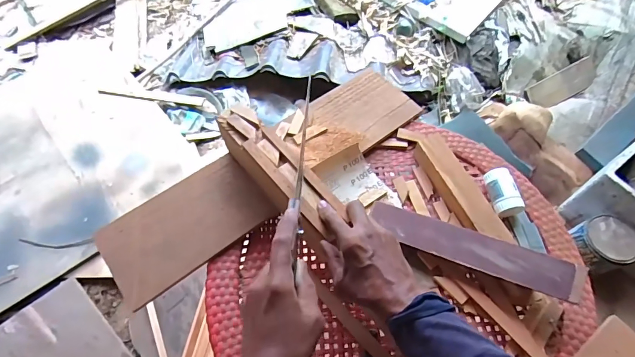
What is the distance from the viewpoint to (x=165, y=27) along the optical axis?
1934 mm

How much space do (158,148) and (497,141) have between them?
4.245ft

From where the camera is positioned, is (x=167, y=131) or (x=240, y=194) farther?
(x=167, y=131)

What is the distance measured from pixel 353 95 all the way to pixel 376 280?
17.67 inches

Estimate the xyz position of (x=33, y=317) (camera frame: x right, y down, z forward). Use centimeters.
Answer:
(-83.3, 40.8, 112.7)

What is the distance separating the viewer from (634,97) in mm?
1555

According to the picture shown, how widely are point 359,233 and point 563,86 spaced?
5.122 feet

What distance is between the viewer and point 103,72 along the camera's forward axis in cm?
170.5

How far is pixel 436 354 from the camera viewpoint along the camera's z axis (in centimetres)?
37.4

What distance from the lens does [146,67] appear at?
1697mm

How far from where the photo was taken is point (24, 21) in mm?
2090

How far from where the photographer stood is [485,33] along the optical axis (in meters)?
1.54

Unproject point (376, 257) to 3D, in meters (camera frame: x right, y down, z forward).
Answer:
(0.069, 0.092, 0.449)

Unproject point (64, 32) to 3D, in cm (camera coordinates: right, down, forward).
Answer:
(-135.3, -78.1, 205.2)

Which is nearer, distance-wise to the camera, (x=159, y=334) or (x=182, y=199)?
(x=182, y=199)

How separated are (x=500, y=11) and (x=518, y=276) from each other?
4.786ft

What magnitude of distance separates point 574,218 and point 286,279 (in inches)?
54.53

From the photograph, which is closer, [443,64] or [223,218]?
[223,218]

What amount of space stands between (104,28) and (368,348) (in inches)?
84.08

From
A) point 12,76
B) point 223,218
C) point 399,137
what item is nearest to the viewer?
point 223,218

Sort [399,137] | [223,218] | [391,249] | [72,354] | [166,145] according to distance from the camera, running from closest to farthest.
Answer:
[391,249]
[223,218]
[399,137]
[72,354]
[166,145]

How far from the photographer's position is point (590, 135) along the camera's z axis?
61.55 inches

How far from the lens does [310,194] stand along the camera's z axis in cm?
54.4
